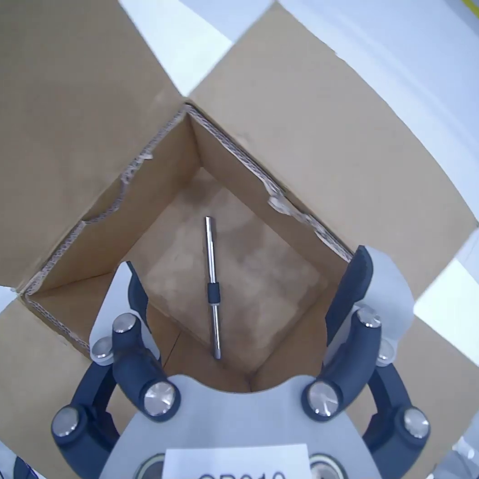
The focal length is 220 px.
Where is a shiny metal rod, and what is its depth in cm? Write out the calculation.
Location: (210, 225)
Opposite edges: (208, 216), (218, 359)
Apparent span = sqrt((218 - 208)^2 + (359 - 216)^2) = 143 px
Actual span ≈ 22.2 cm
Distance from the camera = focal length * actual span / apparent span = 220 * 22.2 / 143 = 34.2 cm
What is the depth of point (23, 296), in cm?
18.2
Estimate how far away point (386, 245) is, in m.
0.221
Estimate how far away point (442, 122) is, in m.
1.100
